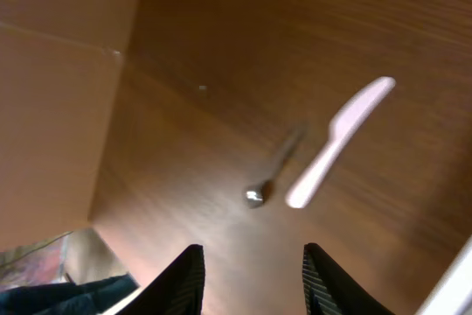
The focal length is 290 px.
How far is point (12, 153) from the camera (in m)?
0.453
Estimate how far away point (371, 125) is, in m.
0.292
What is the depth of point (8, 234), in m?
0.508
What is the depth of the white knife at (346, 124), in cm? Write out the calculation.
Actual size ~ 17.4 cm
Opposite edges: (288, 204), (381, 77)
Size in pixels = sqrt((381 - 288)**2 + (204 - 77)**2) = 157 px
Distance = focal length * actual size / size in pixels = 290 * 17.4 / 157 = 32.1 cm
